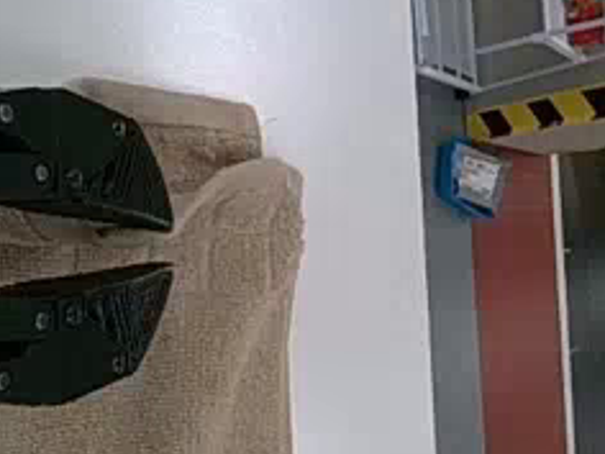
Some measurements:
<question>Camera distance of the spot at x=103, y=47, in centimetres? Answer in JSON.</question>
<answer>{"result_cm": 25.3}</answer>
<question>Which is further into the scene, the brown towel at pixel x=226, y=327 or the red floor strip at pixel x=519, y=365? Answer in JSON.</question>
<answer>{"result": "red floor strip"}</answer>
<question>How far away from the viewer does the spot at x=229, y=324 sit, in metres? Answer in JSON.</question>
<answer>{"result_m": 0.273}</answer>
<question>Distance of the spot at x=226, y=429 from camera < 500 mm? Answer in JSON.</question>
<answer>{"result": true}</answer>
